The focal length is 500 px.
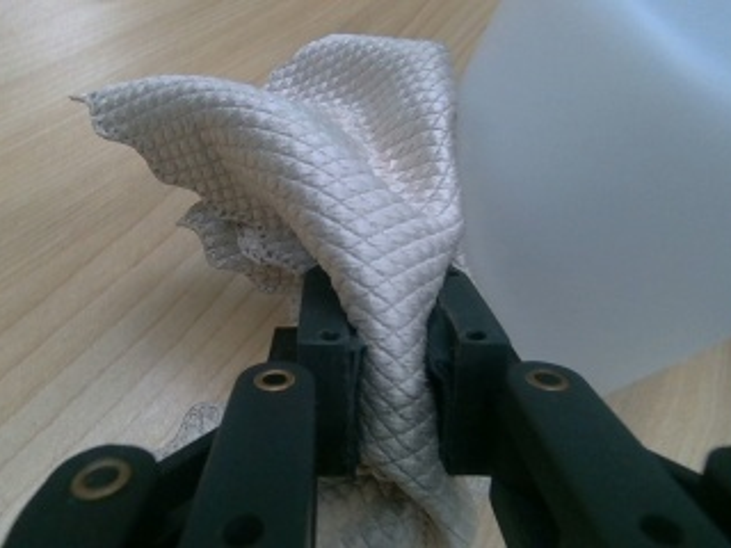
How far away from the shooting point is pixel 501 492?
0.245ft

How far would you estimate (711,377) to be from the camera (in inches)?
7.95

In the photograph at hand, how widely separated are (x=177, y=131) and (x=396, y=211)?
46 mm

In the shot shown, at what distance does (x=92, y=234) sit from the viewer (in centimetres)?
15.9

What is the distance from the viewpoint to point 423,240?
0.089 m

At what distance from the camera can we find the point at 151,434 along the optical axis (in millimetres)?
135

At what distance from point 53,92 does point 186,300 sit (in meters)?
0.104

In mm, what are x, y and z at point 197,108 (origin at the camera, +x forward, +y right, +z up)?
(89, -31, 30)

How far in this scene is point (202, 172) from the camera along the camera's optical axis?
0.103 m

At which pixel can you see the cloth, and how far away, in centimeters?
(339,149), 8.9 centimeters

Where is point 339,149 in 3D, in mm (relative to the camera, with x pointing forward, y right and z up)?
(89, -5, 22)

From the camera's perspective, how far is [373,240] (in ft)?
0.276

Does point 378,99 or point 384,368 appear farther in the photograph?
point 378,99

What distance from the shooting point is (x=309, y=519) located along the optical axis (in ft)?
0.160

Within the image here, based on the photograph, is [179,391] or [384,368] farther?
[179,391]

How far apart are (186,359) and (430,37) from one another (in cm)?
21.4

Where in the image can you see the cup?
[633,172]

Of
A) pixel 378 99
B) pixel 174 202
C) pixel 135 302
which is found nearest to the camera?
pixel 378 99

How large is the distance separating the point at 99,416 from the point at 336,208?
99 mm
